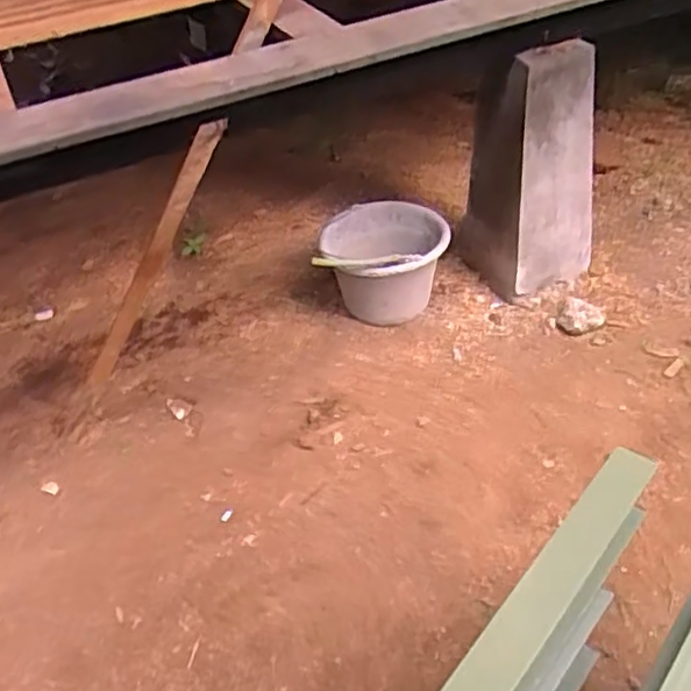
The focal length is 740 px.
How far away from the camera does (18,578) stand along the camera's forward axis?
1.285 metres

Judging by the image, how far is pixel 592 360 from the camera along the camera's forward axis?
5.309ft

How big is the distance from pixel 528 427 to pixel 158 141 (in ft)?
2.873

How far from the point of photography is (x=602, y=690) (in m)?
1.060

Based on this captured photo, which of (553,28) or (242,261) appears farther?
(242,261)

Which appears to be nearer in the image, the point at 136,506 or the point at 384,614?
the point at 384,614

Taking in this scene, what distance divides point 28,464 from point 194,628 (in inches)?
21.19

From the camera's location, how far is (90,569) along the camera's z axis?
4.190 ft

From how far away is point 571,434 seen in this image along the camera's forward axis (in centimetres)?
144.0

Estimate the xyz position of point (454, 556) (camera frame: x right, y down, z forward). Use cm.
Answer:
(18.4, 35.7, 125.8)

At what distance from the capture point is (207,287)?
6.184ft

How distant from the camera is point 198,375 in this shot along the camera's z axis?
1659mm

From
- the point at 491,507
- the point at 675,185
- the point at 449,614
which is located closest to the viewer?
the point at 449,614

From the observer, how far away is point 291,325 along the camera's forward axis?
172.8 centimetres

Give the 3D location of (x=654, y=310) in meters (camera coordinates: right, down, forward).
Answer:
(0.736, -0.085, 1.772)

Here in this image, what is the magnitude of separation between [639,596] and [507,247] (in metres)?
0.921

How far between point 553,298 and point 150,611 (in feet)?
3.724

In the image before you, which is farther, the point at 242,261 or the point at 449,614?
the point at 242,261

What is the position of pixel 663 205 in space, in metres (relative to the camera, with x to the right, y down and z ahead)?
(0.923, -0.407, 2.157)

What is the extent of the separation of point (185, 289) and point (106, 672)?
3.307 feet

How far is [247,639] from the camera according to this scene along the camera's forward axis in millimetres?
1163

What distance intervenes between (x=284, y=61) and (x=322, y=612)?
2.825 feet

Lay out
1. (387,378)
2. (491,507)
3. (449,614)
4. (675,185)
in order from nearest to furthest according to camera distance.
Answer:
(449,614), (491,507), (387,378), (675,185)
